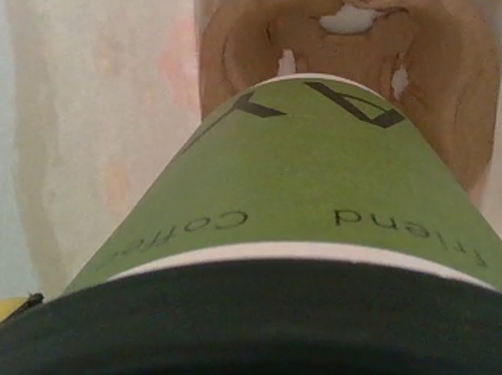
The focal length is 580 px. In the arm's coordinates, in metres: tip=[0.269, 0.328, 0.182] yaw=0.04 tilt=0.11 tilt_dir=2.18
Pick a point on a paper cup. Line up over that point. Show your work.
Paper cup: pixel (303, 174)
Spot straight below the gripper: (310, 47)
Gap right in the image ≈ 0.002 m
Gap up in the image ≈ 0.023 m, after correcting for the viewing angle (in raw pixels, the point is below the landing spot)
Image right, in the arm's axes = (cos(yaw), sin(yaw)) = (cos(0.04), sin(0.04)) = (0.999, 0.040)
Image up, in the arm's axes = (-sin(yaw), cos(yaw)) = (-0.040, 0.999)
Move = gap right * image right + gap up * image up = 0.002 * (0.999, 0.040) + 0.023 * (-0.040, 0.999) = (0.001, 0.023) m
Goal = tip + move = (0.269, 0.328) + (0.001, 0.023) = (0.270, 0.351) m
Distance to move = sqrt(0.001^2 + 0.023^2) = 0.023 m
Already lined up (within 0.02 m)? 0.023 >= 0.02, so no
